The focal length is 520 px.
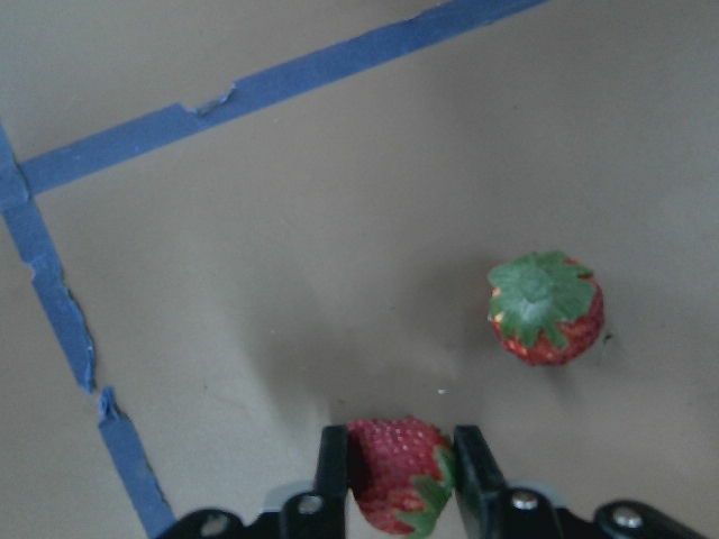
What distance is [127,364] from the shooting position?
15.5 centimetres

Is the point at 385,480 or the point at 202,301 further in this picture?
the point at 202,301

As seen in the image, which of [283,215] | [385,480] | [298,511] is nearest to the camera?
[298,511]

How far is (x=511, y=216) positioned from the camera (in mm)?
162

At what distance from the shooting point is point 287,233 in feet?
0.511

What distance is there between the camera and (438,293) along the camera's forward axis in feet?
0.531

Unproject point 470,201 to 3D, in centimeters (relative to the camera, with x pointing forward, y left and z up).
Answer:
(16.0, -3.3, 2.1)

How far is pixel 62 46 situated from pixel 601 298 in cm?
16.5

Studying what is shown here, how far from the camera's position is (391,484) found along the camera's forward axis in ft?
0.434

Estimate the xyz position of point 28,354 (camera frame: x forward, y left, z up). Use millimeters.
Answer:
(152, 97, -24)

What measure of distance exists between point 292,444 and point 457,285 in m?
0.071

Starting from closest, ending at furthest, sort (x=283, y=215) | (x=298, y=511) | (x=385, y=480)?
1. (x=298, y=511)
2. (x=385, y=480)
3. (x=283, y=215)

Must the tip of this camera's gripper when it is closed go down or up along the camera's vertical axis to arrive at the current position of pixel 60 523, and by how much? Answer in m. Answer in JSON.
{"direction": "down", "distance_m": 0.019}

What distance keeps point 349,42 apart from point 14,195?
0.106 m

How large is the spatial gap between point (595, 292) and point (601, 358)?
0.133ft

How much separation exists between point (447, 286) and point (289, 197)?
5.6cm

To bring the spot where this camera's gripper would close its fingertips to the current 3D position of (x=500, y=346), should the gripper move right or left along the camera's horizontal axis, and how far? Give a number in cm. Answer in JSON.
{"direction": "right", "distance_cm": 3.2}

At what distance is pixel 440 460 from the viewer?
137mm

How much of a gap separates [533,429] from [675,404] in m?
0.049

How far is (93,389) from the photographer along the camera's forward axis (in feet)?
0.507

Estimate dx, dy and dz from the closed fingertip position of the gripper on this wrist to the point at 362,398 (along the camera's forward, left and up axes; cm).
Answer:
(0.2, 1.2, 1.8)

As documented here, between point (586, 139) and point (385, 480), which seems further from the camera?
point (586, 139)

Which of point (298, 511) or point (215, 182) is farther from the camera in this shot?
point (215, 182)

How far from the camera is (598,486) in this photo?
17.2cm

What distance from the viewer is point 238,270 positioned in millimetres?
156

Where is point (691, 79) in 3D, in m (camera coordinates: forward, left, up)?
(0.162, -0.103, 0.060)

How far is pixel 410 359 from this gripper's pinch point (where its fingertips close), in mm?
30
